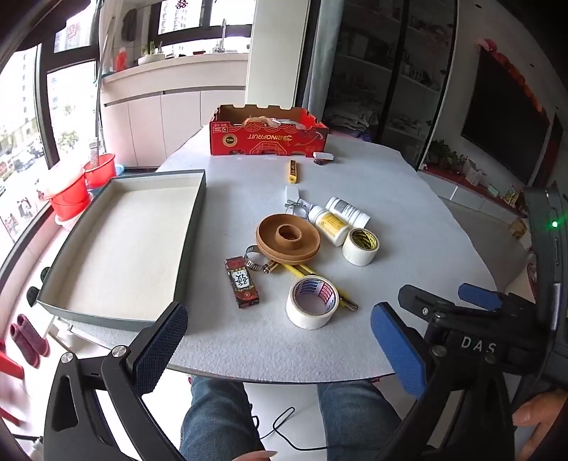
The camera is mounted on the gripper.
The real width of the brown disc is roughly 0.08 m.
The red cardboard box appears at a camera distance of 0.48 m.
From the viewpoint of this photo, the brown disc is 0.30 m away.
